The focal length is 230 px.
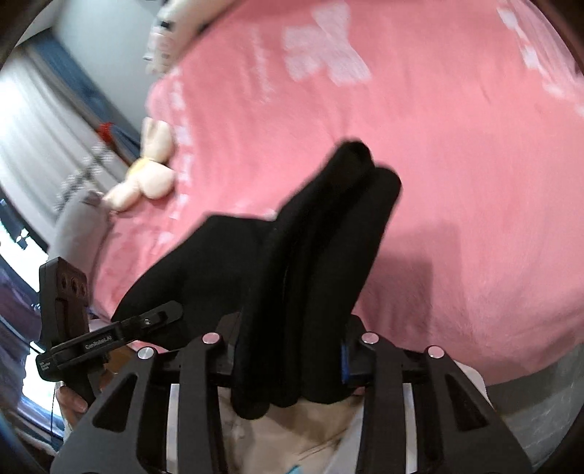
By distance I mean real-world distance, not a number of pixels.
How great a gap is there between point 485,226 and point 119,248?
92.7 centimetres

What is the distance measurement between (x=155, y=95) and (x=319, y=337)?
3.556ft

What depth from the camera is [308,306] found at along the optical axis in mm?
84

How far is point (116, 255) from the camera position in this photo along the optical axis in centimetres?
61.3

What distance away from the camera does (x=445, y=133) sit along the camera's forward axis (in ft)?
0.847

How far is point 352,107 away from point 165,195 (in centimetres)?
74.0

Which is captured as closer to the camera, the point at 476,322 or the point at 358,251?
the point at 358,251

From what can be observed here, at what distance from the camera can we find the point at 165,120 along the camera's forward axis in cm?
72.8

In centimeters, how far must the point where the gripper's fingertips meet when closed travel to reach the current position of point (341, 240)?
6.1

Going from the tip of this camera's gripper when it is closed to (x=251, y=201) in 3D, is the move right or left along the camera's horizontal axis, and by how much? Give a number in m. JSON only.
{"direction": "left", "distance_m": 0.085}

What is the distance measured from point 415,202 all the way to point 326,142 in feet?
0.956

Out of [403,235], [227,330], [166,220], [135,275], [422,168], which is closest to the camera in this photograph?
[227,330]

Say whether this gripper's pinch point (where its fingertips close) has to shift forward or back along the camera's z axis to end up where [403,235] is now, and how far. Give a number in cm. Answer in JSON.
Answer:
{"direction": "forward", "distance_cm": 9.9}

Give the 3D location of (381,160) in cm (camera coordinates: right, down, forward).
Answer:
(14.6, -12.6, 32.7)

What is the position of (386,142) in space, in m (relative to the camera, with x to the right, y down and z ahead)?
(0.166, -0.170, 0.345)

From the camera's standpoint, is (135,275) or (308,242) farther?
(135,275)

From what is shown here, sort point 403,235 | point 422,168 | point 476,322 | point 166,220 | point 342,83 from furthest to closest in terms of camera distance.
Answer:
point 166,220 > point 342,83 > point 422,168 > point 403,235 > point 476,322

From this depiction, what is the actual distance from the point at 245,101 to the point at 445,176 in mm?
569

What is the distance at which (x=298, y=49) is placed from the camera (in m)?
0.455

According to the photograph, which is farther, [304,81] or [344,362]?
[304,81]

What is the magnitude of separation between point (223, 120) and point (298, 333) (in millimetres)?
694

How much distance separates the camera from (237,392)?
69 mm

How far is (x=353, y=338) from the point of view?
7.8cm

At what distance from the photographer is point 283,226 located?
78 mm

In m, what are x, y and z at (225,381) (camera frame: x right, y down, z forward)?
(-0.023, 0.051, 0.066)

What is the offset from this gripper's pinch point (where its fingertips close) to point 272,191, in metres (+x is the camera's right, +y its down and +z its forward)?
(-0.039, -0.134, 0.322)

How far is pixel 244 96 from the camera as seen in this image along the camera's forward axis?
0.557 m
